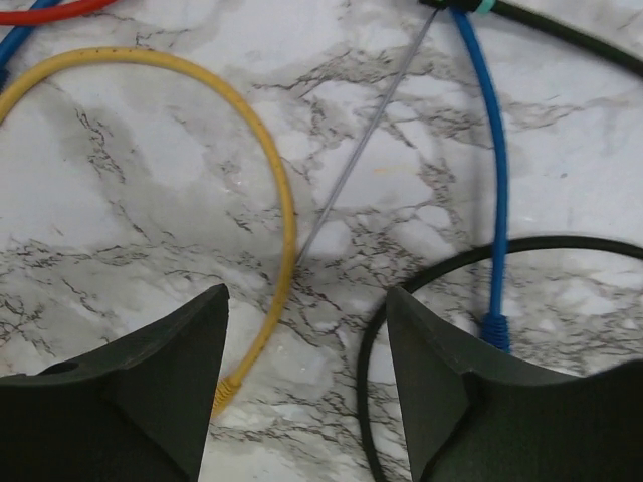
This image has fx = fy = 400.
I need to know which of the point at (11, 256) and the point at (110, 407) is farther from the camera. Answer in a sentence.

From the camera's viewpoint, the farther of the point at (11, 256) and the point at (110, 407) is the point at (11, 256).

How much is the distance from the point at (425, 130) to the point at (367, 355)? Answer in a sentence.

As the crow flies, the point at (425, 130) to the point at (367, 355) is 11.7 cm.

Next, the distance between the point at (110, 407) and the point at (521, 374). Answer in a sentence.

distance from the point at (110, 407) to the point at (521, 374) is roughly 7.2 cm

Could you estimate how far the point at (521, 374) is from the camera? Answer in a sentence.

From the lens, the point at (521, 374) is about 6.9 cm away.

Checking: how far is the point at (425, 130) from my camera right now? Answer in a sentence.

The distance between the lens and the point at (425, 130) is 19.3 cm.

